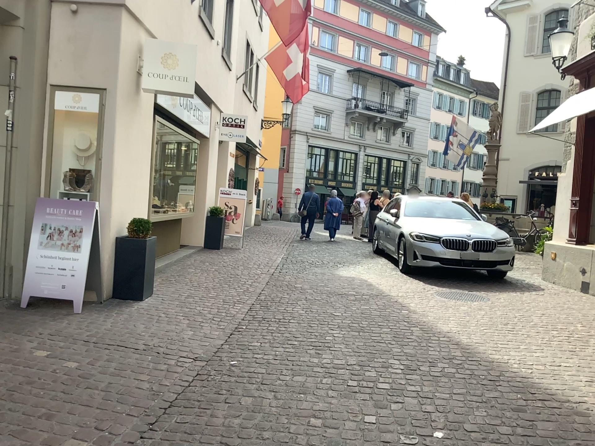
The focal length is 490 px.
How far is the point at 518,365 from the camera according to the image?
3986 mm

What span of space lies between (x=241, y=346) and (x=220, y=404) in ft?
3.87

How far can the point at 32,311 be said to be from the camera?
489 centimetres

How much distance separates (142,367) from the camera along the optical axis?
12.1 feet

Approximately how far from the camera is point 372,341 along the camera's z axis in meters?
4.58

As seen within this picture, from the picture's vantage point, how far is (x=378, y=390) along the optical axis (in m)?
3.44

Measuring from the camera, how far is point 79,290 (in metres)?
4.88

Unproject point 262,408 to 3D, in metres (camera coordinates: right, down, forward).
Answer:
(-0.19, 1.17, 3.11)

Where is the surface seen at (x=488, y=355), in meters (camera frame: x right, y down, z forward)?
(1.66, 1.13, 4.21)

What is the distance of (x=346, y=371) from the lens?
3787 mm

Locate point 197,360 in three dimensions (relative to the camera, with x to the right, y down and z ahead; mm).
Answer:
(-757, 1089, 3934)

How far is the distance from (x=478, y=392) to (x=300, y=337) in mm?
1756

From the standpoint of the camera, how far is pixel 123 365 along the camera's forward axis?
3.70 metres

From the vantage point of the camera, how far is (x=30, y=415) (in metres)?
2.83
